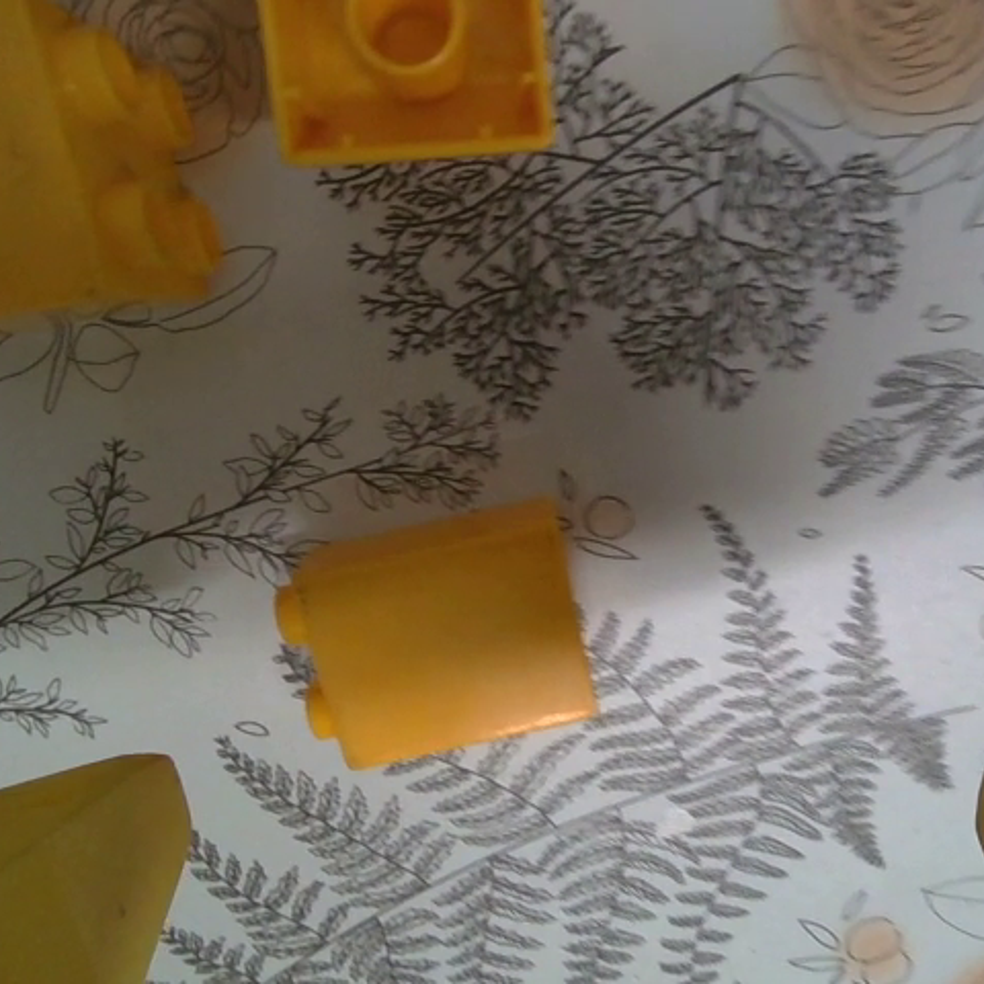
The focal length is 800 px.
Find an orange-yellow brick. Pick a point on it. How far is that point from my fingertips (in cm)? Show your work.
Where the fingertips would meet: pixel (582, 785), depth ~ 9.4 cm
Orange-yellow brick: pixel (441, 630), depth ~ 11.3 cm
Ahead = object depth - fingertip depth = 11.3 - 9.4 = 1.9 cm
Right of the fingertips ~ -1.9 cm
Down from the fingertips ~ -1.5 cm
Total distance = sqrt(ahead**2 + right**2 + down**2) = sqrt(1.9**2 + (-1.9)**2 + (-1.5)**2) = 3.1 cm
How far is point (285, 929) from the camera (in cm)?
14.1
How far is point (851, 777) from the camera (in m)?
0.14
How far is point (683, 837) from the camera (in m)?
0.14
